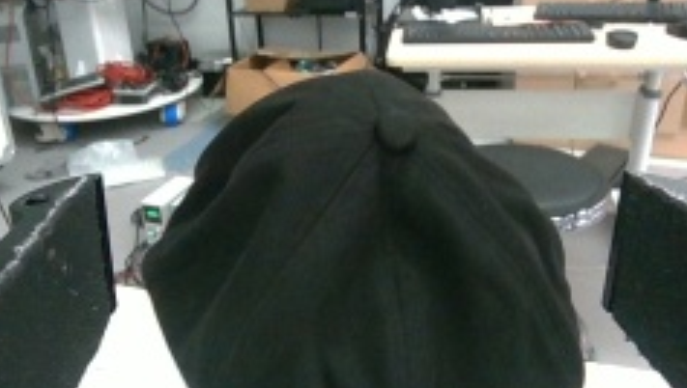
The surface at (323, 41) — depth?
325.2cm.
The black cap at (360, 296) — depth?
26.2cm.
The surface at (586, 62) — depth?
136.4cm.
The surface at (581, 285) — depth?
176.0cm.
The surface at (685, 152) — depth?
243.1cm.
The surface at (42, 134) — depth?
277.7cm.
